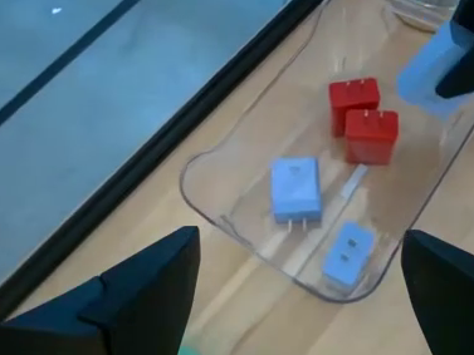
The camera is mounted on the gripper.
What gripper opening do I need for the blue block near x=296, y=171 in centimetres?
4.4 centimeters

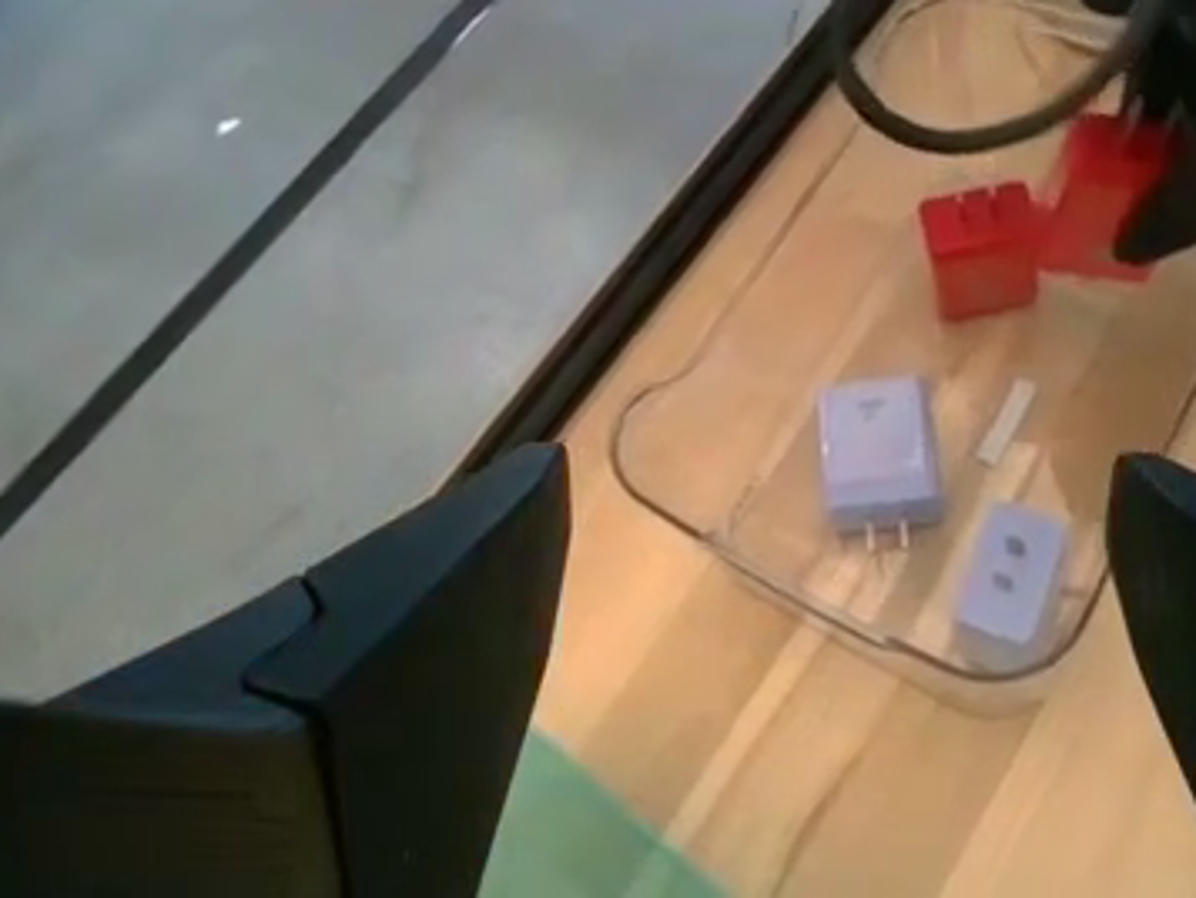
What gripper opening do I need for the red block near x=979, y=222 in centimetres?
4.2 centimeters

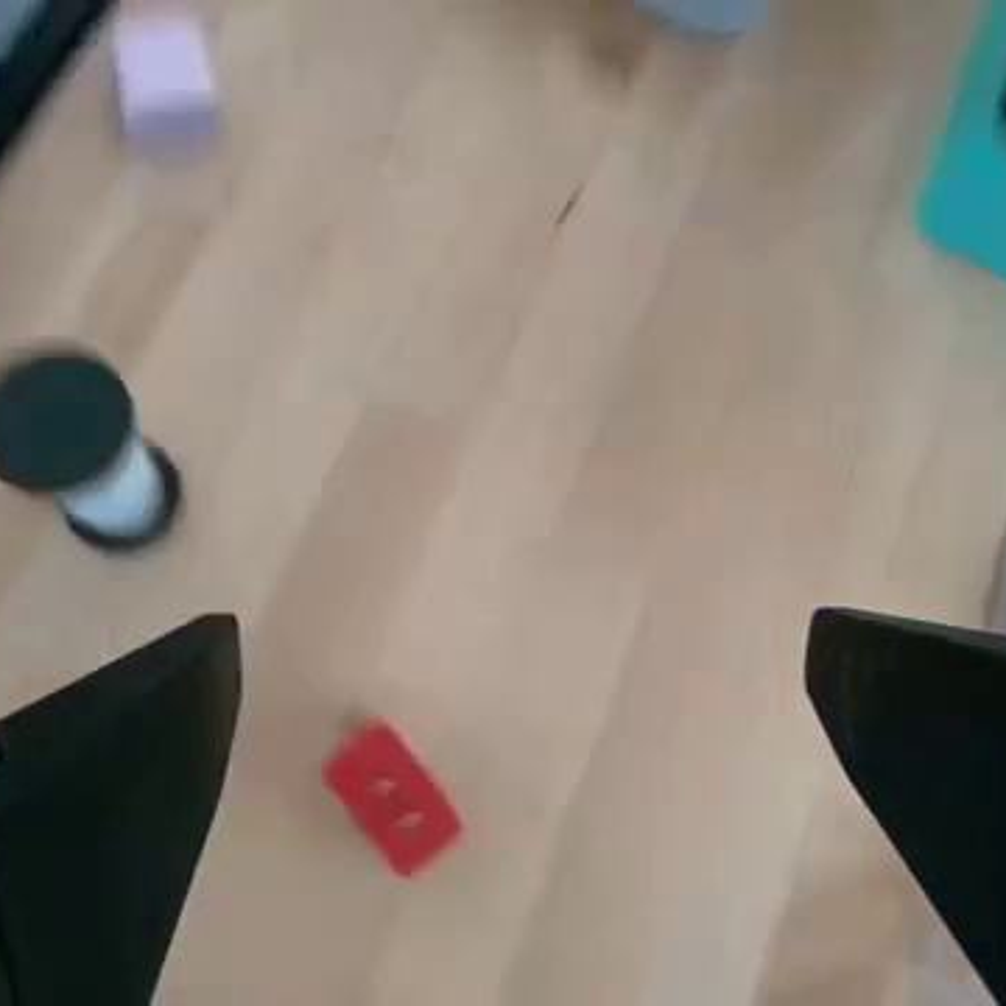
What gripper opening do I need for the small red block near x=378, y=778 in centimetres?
3.2 centimeters

